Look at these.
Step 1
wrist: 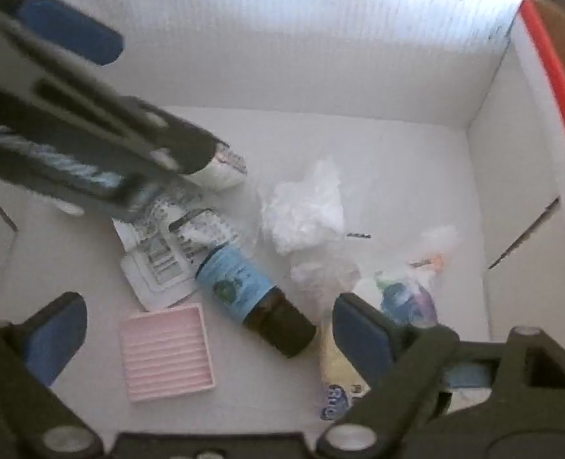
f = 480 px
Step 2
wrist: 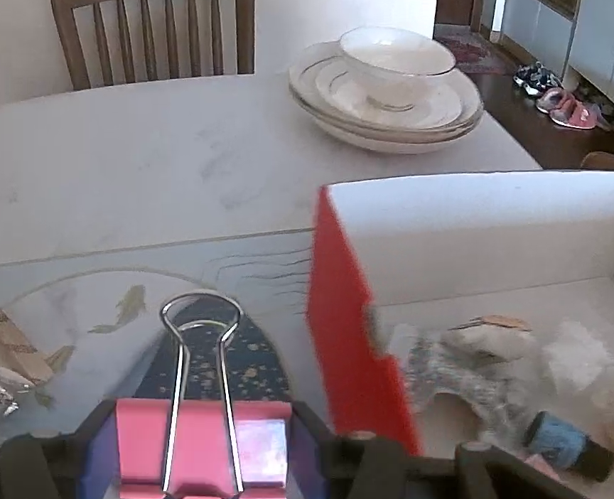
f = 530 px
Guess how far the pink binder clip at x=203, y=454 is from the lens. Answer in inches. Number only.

4.5

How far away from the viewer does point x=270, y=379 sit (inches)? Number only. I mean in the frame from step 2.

12.0

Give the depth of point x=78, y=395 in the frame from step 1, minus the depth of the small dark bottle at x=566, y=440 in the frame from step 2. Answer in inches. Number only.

-2.4

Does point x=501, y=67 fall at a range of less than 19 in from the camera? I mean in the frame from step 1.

Yes

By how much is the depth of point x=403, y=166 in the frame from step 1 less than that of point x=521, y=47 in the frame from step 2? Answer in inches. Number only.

90.3

